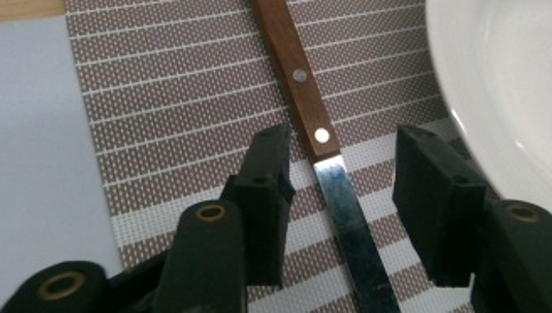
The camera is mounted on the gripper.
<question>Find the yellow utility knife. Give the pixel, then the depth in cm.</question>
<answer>No yellow utility knife in view, so I can't say.</answer>
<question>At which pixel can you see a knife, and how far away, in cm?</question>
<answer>(320, 145), 15.0 centimeters</answer>
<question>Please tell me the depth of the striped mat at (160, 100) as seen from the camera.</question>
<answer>The striped mat at (160, 100) sits about 15.5 centimeters away.</answer>
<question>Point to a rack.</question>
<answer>I don't see the rack anywhere in the frame.</answer>
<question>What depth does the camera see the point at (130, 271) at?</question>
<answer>That's 7.1 centimeters.</answer>
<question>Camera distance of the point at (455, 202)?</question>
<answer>I'd say 7.5 centimeters.</answer>
